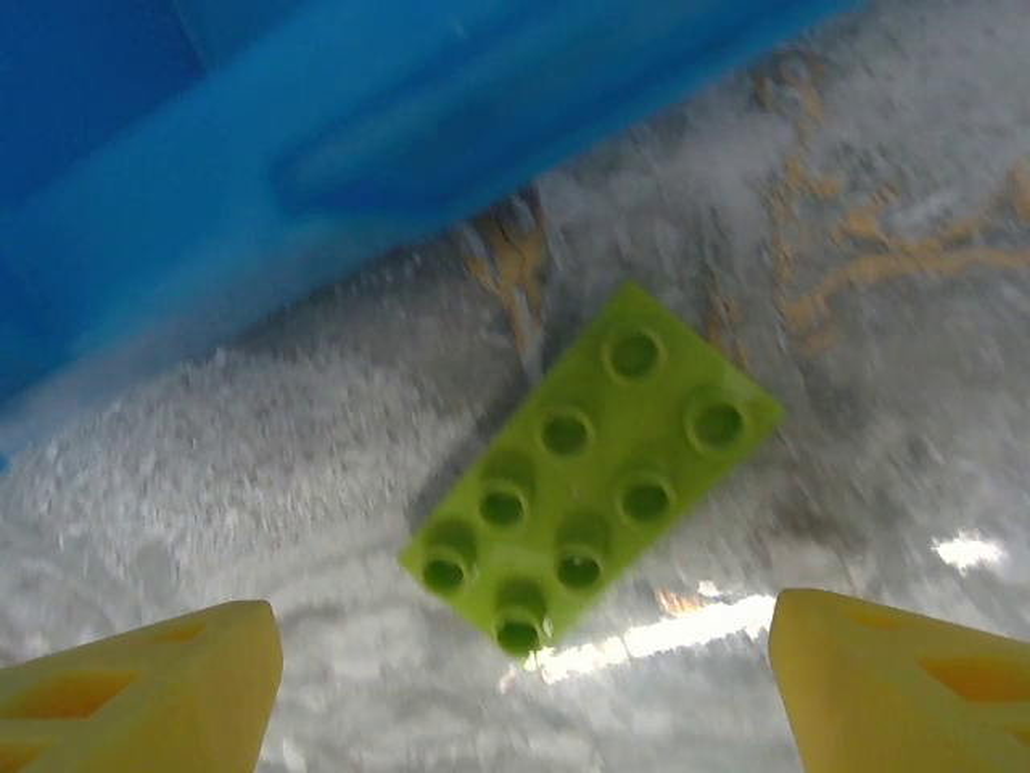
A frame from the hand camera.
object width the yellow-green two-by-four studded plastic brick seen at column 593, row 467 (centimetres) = 3.0
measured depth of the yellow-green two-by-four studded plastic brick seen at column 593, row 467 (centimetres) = 10.0
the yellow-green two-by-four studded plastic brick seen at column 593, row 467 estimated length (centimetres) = 6.2
